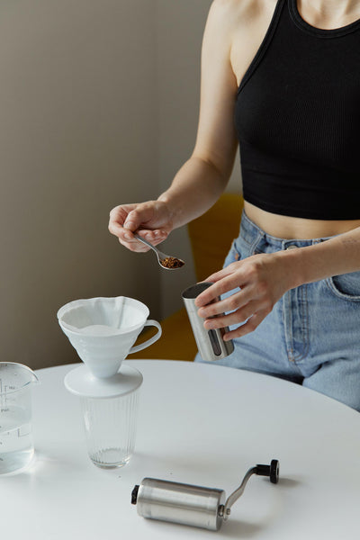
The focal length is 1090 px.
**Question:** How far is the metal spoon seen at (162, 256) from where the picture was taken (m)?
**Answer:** ~1.507 m

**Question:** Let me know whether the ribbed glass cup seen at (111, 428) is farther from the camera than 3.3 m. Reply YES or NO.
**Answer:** NO

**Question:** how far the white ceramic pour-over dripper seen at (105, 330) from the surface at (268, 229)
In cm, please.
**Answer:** ~46.2 cm

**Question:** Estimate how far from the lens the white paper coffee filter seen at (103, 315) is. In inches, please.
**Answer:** ~54.4 in

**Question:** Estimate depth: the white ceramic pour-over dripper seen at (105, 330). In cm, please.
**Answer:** ~132.9 cm

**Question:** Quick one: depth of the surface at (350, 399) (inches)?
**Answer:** ~62.2 in

